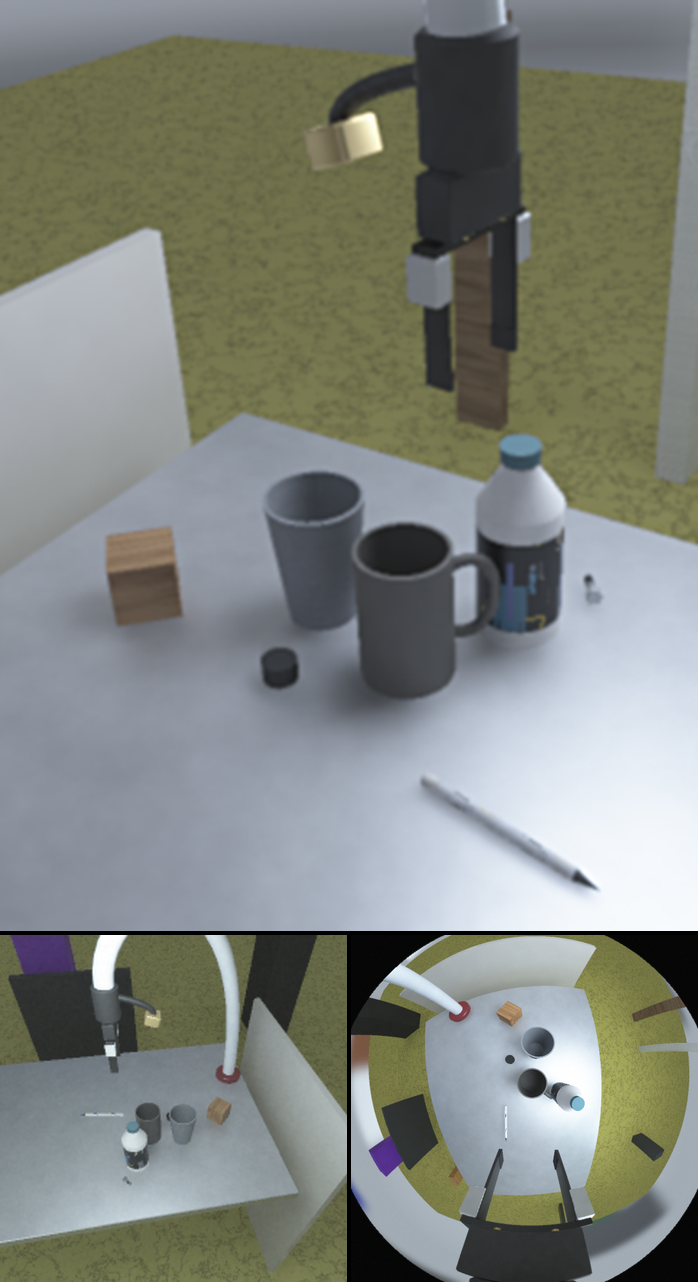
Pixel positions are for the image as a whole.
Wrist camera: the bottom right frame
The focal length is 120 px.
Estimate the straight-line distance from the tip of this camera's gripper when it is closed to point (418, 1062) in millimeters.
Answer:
1838

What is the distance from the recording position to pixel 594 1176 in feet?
4.840

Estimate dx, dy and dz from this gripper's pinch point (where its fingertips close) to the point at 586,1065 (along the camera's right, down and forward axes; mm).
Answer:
(209, -205, 219)

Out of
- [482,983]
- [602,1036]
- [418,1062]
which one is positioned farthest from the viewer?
[418,1062]

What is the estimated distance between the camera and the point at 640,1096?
1.077 meters

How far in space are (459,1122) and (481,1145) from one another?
0.132 m

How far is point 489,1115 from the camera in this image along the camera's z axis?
41.6 centimetres

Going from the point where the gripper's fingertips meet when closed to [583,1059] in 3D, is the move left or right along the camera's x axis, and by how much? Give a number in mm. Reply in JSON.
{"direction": "right", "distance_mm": 196}

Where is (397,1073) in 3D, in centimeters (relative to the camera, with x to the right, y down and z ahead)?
(-213.6, -57.7, 109.9)

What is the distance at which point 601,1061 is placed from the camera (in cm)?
100.8

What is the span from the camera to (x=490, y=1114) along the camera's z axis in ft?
1.361

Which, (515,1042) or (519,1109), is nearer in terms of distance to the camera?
(515,1042)

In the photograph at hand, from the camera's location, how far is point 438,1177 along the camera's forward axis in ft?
5.500

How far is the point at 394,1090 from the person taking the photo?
118.5 centimetres

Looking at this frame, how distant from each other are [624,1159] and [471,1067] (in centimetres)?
237.6

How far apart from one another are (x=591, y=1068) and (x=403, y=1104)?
167.6 cm

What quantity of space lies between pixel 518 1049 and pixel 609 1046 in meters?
1.233

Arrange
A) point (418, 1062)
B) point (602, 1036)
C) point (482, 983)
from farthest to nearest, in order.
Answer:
point (418, 1062), point (602, 1036), point (482, 983)

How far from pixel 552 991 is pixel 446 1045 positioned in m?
0.448

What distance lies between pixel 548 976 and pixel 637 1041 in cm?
153.3

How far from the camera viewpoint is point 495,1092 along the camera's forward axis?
0.391m

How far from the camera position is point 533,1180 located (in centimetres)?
50.8

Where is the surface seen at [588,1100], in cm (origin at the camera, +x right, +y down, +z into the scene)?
(22.9, -2.8, 38.6)

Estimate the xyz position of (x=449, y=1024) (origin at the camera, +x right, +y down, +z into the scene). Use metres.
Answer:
(-0.292, -0.331, 0.316)

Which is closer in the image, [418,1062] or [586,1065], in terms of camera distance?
[586,1065]

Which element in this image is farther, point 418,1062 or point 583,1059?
point 418,1062
